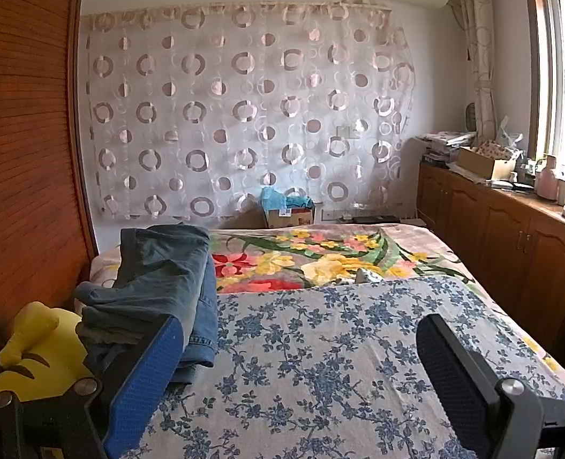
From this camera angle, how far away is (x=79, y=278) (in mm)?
1063

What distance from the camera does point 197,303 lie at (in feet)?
1.342

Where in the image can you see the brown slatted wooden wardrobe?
(2,130)

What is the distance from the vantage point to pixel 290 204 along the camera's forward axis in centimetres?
205.1

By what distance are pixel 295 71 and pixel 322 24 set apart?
14.19 inches

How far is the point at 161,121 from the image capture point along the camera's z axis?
188.0cm

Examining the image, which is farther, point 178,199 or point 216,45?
point 178,199

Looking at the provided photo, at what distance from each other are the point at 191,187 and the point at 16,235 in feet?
4.545

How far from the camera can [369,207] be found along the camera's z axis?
2.220 meters

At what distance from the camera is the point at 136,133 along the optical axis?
6.166ft

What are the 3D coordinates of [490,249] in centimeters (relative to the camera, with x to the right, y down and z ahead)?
(112.6, 10.7, 154.1)

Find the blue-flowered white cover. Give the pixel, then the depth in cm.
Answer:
[307,382], 38.8 cm

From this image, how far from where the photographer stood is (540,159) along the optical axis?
1476mm

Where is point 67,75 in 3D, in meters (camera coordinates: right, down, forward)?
(-0.785, -0.559, 0.921)

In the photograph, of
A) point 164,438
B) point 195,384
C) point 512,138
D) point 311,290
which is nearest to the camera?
point 164,438

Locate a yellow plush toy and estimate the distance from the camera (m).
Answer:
(34, 366), 0.429 m

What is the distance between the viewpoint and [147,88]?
179.4 cm

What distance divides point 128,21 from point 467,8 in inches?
85.92

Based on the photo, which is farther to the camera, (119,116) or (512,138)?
(119,116)

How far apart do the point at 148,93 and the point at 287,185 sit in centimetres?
107.0
